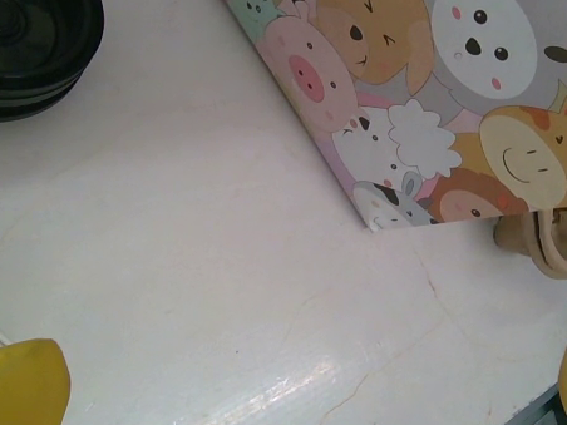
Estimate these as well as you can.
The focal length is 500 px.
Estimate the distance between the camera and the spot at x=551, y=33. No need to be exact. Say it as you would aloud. One hundred sixty-four millimetres
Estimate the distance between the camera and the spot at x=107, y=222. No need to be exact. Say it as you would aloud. Two hundred forty-nine millimetres
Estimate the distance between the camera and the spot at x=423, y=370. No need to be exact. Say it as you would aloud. Three hundred thirty-seven millimetres
